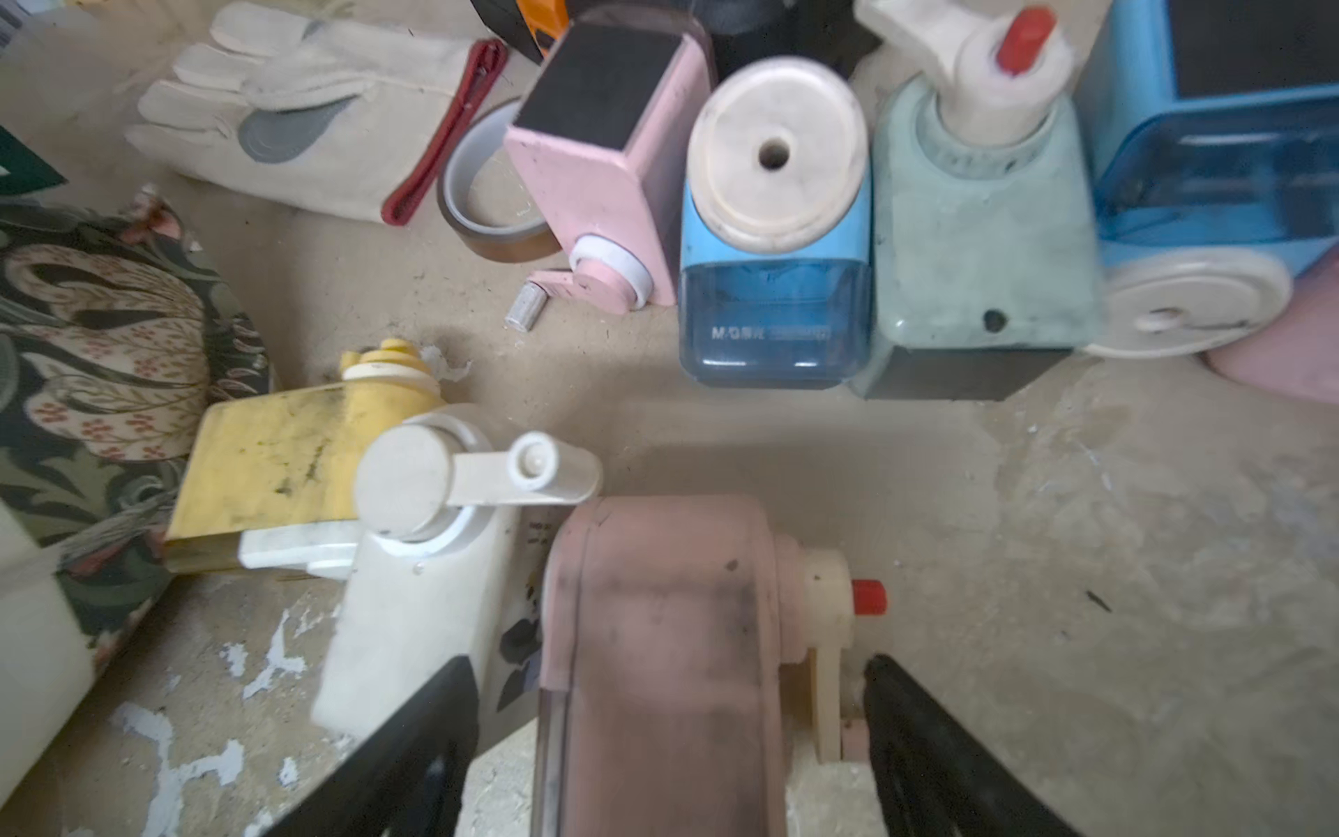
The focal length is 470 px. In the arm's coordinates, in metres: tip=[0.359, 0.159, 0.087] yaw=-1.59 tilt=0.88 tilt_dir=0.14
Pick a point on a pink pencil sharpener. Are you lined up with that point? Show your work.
Pink pencil sharpener: pixel (597, 134)
Going straight down, the gripper lands at: (683, 677)
Offset right in the picture ≈ -0.020 m
Offset up in the picture ≈ 0.138 m
Picture right, in the arm's axes = (cos(yaw), sin(yaw)) = (cos(-1.59), sin(-1.59)) = (-0.019, -1.000)
Picture up, in the arm's axes = (-sin(yaw), cos(yaw)) = (1.000, -0.019)
Move = offset right × picture right + offset up × picture up = -0.020 × (-0.019, -1.000) + 0.138 × (1.000, -0.019) = (0.138, 0.017) m
New position = tip + move = (0.359, 0.159) + (0.138, 0.017) = (0.497, 0.176) m
Distance to move = √(0.138² + 0.017²) = 0.139 m
Lined up (within 0.02 m)? 0.139 ≥ 0.02, so no
